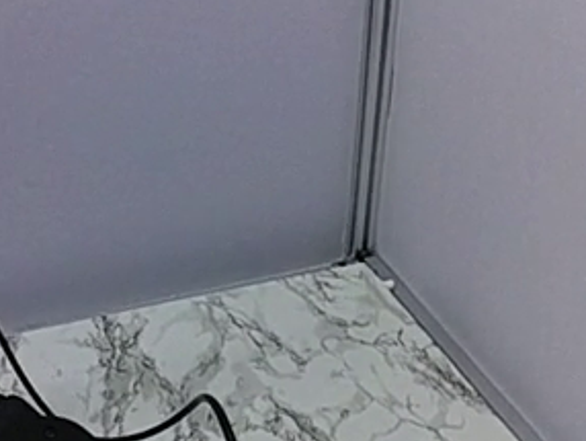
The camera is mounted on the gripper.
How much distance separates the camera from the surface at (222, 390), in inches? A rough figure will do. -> About 29 in.
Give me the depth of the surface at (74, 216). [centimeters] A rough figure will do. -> Maybe 83 cm.
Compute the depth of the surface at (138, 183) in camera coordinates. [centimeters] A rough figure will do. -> Looks like 85 cm.
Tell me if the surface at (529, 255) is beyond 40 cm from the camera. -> Yes.
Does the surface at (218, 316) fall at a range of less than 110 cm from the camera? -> Yes.
